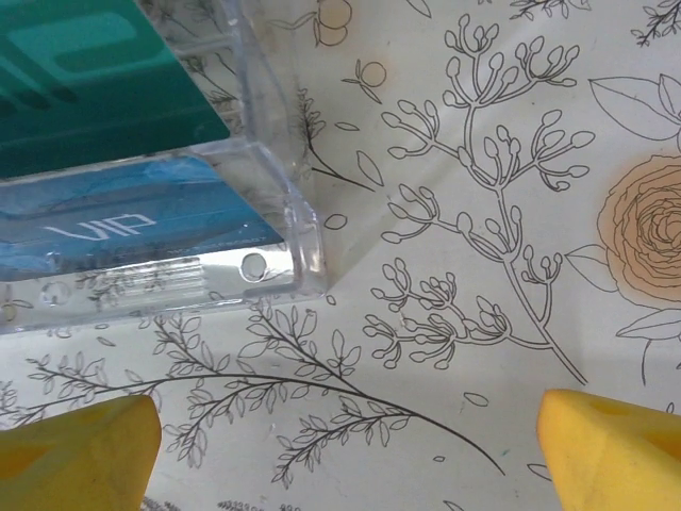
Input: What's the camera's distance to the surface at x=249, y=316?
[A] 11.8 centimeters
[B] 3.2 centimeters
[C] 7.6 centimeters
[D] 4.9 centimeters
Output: [A]
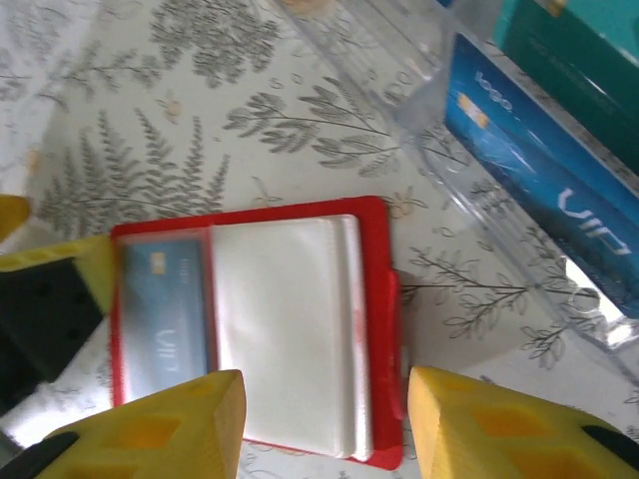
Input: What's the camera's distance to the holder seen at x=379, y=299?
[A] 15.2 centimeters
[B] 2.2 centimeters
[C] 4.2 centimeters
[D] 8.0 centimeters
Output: [A]
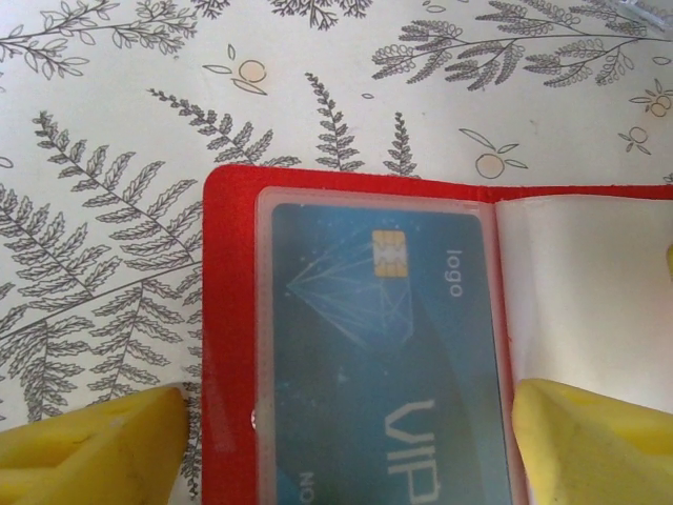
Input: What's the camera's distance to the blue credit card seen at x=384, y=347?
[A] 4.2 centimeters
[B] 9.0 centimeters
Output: [B]
